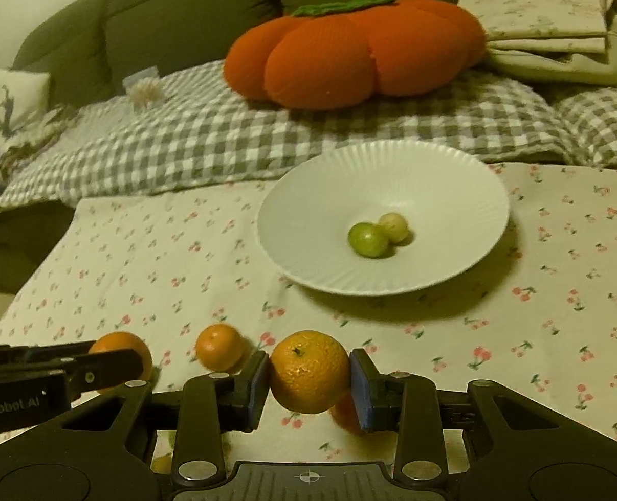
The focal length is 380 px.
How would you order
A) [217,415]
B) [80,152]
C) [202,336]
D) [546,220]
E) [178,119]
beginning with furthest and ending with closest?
[80,152], [178,119], [546,220], [202,336], [217,415]

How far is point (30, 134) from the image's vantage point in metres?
0.818

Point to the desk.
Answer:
(592, 322)

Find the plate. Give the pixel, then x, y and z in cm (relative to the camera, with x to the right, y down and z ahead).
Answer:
(479,200), at (14.5, -4.4, 30.0)

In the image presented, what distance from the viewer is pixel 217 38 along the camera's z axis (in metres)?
0.853

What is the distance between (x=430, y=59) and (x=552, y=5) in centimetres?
30.7

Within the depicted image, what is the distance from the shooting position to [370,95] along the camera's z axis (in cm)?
40.8

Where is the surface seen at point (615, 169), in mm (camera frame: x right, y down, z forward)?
(339, -94, 315)

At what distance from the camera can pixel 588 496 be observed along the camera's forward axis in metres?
0.039

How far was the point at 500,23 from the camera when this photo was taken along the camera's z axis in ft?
1.561

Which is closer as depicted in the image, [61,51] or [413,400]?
[413,400]

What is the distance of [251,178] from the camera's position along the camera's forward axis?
1.469 ft

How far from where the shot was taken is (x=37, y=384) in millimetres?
110

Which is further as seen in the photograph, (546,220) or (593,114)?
(593,114)

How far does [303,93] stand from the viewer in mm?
401

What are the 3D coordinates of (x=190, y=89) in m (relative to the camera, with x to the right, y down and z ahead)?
(-0.239, -0.330, 0.704)

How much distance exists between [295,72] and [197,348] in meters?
0.303

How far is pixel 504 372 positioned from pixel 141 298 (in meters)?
0.320

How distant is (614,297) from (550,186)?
0.465 ft
